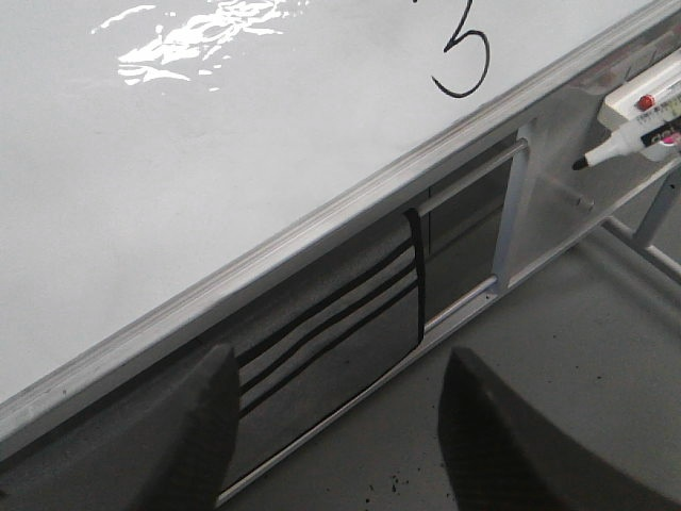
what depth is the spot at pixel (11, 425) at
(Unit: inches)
Roughly 11.7 inches from the viewpoint.
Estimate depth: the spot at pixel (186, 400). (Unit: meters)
It's about 0.086 meters away.
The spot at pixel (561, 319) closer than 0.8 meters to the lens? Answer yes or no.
no
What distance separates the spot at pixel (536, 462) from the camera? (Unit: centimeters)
Around 7.3 centimeters.
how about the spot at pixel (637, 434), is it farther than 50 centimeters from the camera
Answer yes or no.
yes
